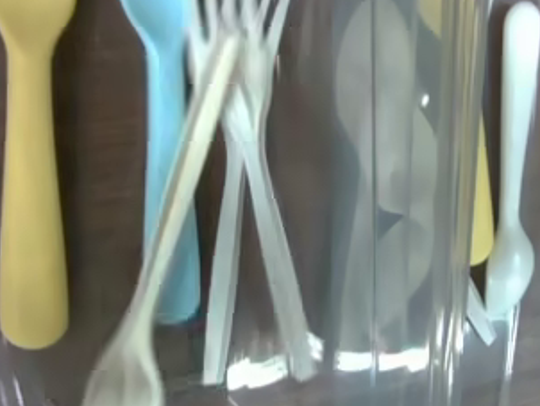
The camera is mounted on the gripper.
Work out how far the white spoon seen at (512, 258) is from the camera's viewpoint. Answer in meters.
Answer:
0.306 meters, roughly.
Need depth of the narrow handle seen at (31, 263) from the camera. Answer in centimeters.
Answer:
Maybe 19.8 centimeters.
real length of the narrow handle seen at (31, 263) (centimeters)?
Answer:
I make the narrow handle seen at (31, 263) about 10.2 centimeters.
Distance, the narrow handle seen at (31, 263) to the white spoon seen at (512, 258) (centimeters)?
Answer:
roughly 22.6 centimeters
